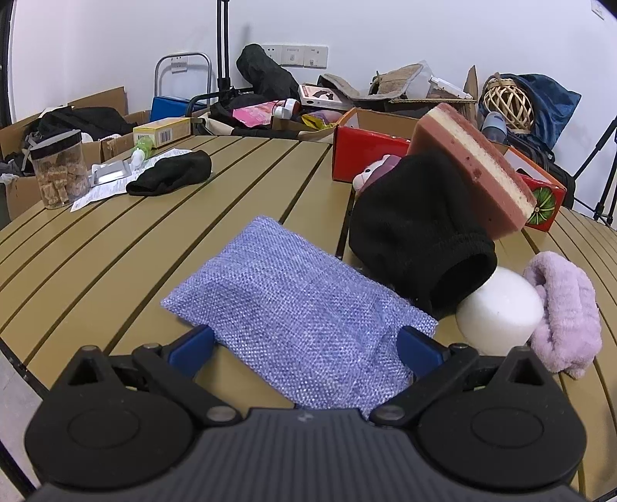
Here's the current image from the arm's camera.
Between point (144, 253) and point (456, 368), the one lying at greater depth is point (144, 253).
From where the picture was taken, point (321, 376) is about twelve centimetres away.
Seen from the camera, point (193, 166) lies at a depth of thirty-three centimetres.
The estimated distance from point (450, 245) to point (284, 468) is thirteen centimetres.
